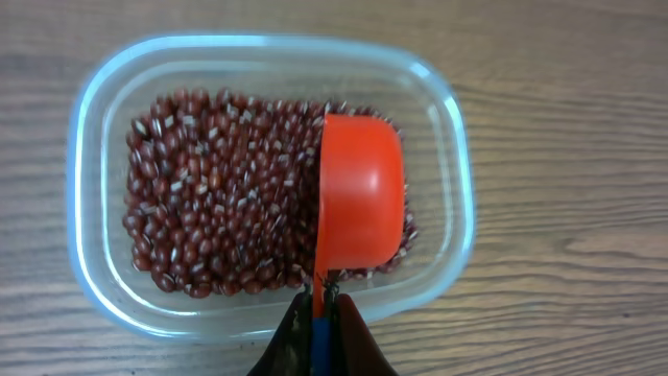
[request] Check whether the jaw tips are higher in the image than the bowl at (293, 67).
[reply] nope
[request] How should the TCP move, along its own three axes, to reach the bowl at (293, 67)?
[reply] left: 2.5 cm / up: 5.1 cm / forward: 15.4 cm
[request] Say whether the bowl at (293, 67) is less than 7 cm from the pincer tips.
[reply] nope
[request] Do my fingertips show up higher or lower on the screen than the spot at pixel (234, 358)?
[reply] higher
